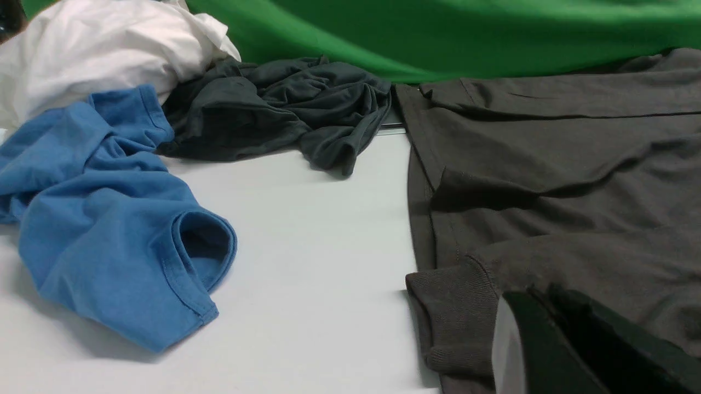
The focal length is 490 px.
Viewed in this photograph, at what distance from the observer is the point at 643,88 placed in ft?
2.025

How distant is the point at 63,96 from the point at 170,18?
12.8 cm

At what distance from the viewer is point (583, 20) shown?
2.031ft

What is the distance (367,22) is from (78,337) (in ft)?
1.498

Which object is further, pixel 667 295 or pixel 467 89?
pixel 467 89

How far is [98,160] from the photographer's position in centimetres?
39.5

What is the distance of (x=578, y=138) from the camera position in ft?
1.674

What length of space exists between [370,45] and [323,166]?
0.698ft

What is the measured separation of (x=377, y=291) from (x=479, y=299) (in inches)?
2.68

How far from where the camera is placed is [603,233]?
0.374 metres

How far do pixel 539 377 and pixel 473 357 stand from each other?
220mm

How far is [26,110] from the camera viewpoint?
44.8cm

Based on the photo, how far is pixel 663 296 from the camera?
32.3cm

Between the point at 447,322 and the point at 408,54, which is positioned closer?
the point at 447,322

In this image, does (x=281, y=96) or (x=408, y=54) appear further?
(x=408, y=54)

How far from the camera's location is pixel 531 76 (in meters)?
0.657

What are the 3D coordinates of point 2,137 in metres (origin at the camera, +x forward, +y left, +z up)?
(0.551, 0.389, 0.074)

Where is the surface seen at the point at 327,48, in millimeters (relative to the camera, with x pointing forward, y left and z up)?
(601, 31, 188)

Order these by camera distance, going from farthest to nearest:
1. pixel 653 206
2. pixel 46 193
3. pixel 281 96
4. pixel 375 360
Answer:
1. pixel 281 96
2. pixel 653 206
3. pixel 46 193
4. pixel 375 360

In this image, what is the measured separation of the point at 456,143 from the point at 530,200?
0.397 feet

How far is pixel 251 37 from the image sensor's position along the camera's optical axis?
590 mm

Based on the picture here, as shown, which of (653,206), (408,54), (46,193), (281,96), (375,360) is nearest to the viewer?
(375,360)

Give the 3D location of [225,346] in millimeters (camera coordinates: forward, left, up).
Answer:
(307, 79, -89)
